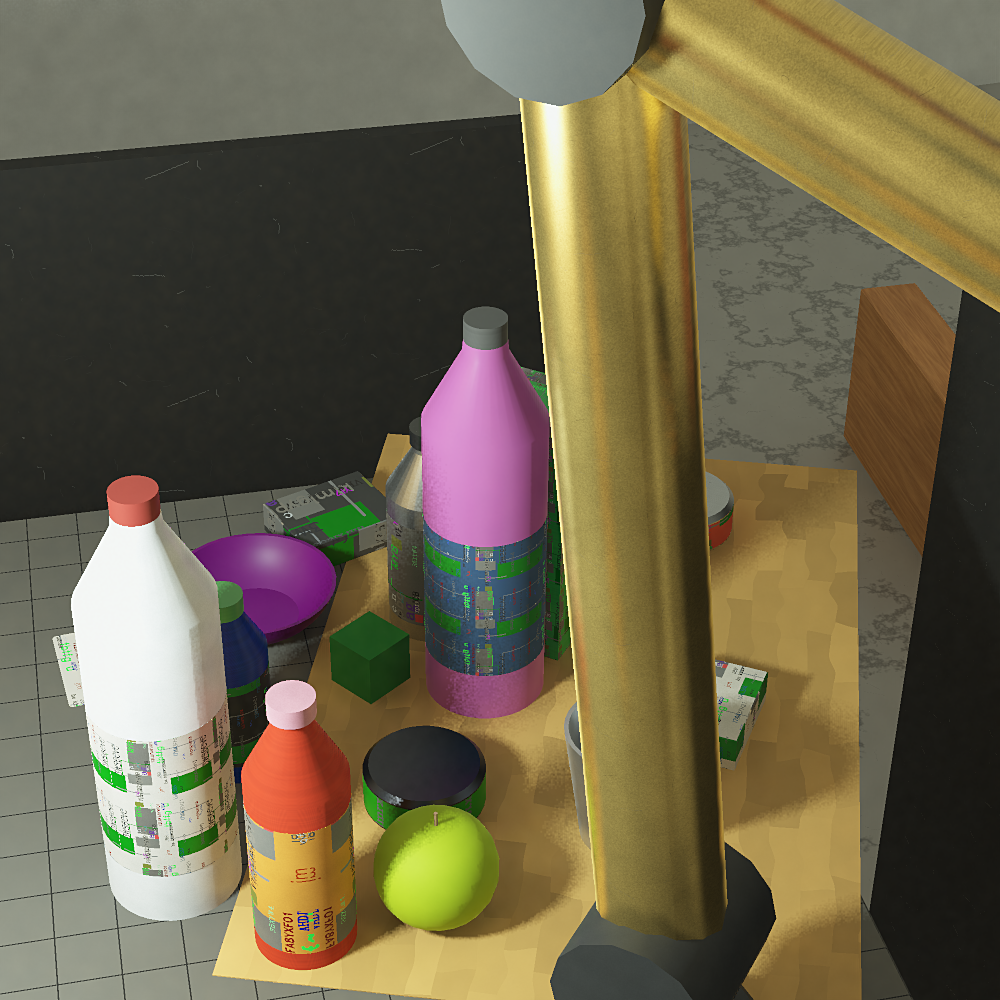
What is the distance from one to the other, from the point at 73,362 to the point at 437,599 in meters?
0.558

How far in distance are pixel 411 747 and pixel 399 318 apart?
0.591 meters

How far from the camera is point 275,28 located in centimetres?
398.4

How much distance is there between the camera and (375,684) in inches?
60.89

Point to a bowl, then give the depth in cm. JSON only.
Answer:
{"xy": [273, 579], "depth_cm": 166.4}

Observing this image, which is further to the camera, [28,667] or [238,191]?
[238,191]

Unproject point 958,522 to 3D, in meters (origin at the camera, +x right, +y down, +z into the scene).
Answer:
(0.414, 0.020, 1.905)

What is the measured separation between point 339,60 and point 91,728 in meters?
2.924

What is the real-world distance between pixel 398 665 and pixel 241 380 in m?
0.479

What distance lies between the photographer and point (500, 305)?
6.432 ft

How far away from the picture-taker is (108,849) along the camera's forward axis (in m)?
1.367

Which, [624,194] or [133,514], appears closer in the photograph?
[624,194]

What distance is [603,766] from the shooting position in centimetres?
111.7

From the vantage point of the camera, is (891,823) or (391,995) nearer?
(391,995)

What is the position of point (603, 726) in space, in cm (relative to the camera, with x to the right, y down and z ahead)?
(5.4, 11.8, 110.1)

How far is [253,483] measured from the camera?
2012 millimetres

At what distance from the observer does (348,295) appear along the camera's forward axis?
1.919 meters

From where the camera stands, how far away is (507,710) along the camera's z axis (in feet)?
5.055

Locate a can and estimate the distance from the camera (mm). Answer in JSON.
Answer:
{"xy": [422, 773], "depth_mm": 1440}
